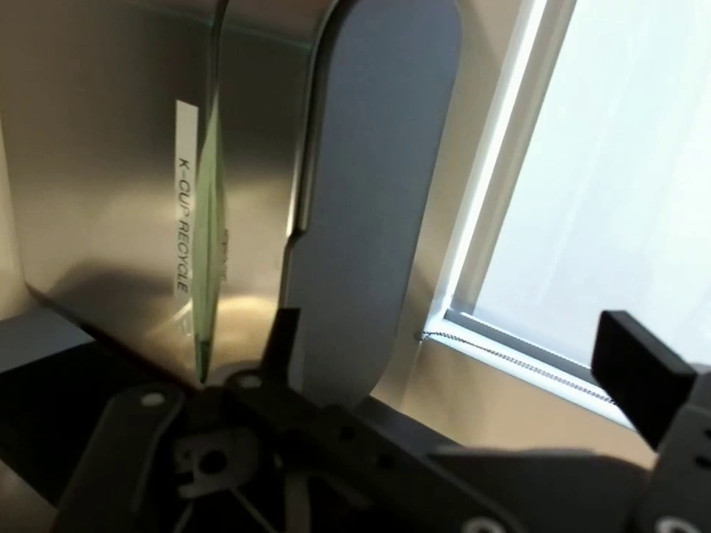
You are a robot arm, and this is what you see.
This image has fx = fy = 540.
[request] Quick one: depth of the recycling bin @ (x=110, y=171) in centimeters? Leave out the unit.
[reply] 27.2
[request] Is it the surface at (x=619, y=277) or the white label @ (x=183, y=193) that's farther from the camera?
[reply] surface at (x=619, y=277)
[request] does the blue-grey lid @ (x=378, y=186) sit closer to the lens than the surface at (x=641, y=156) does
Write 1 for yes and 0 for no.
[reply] 1
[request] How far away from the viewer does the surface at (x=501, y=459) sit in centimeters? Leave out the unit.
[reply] 9.4
